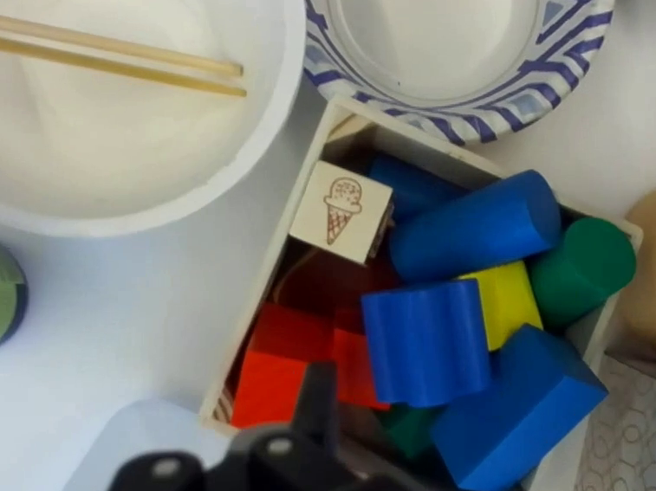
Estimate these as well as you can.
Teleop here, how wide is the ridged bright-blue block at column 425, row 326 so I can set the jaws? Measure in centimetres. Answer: 4.4
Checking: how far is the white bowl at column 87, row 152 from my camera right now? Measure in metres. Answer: 0.270
